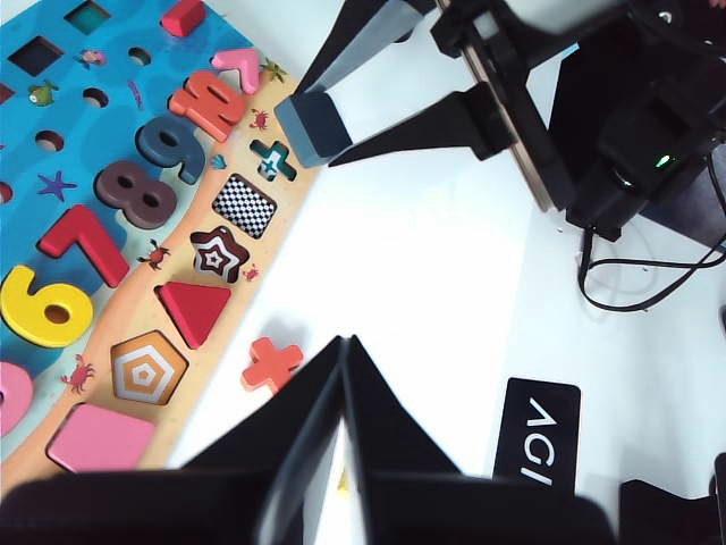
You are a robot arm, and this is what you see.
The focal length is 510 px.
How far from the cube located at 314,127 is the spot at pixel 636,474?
0.306 m

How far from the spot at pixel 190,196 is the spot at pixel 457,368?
0.183 m

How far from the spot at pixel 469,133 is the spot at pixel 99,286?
0.173 m

